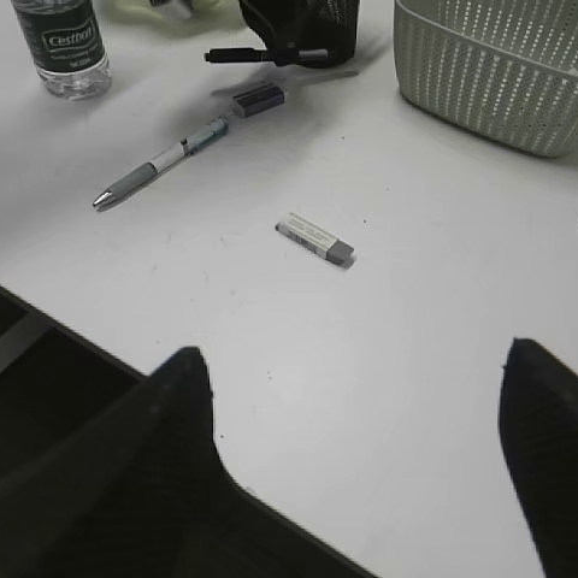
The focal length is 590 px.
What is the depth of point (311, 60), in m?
0.565
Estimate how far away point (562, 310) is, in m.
0.418
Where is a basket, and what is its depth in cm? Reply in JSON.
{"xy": [523, 72], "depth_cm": 45.7}
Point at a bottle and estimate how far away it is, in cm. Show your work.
Location: (59, 29)
Endpoints: (32, 54), (100, 35)
Size in pixels = sqrt((100 - 32)^2 + (54 - 35)^2) = 71 px
True size: about 5.6 cm
Distance from the camera = focal length * true size / size in pixels = 590 * 5.6 / 71 = 46.5 cm
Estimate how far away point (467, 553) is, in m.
0.315
